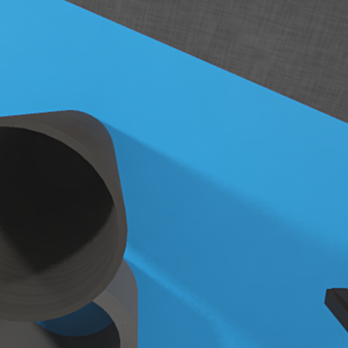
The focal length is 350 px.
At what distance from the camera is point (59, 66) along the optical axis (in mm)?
205

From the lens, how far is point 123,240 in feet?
0.398

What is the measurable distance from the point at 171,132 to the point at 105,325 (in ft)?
0.507

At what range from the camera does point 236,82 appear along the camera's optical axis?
0.718 feet

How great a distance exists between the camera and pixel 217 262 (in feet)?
0.839

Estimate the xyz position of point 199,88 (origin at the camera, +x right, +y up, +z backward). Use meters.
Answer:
(0.015, 0.052, -0.218)

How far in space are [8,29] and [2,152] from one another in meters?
0.078

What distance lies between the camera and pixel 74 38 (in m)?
0.202

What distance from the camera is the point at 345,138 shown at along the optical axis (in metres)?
0.237

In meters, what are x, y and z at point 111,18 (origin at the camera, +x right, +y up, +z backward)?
(-0.036, 0.090, -0.201)

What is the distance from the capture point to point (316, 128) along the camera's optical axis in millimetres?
233

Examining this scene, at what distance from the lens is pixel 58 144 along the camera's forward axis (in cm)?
21.5

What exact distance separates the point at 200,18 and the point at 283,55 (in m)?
0.055

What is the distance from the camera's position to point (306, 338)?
0.283 meters

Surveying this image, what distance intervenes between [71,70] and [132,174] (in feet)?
0.246

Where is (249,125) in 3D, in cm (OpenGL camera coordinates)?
(4.7, 3.0, -22.8)
